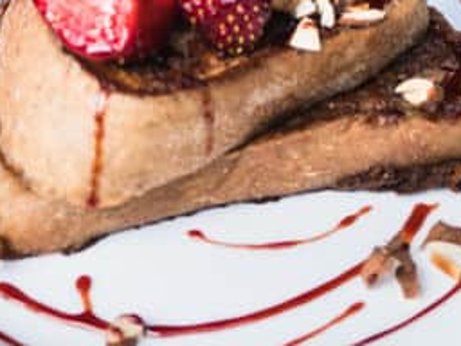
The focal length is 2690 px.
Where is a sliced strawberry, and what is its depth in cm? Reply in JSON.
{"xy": [107, 18], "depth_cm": 64.1}
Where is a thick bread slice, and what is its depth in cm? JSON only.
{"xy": [269, 159], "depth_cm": 65.2}
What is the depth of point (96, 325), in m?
0.620
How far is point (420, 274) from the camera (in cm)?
63.0
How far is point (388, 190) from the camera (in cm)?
65.7
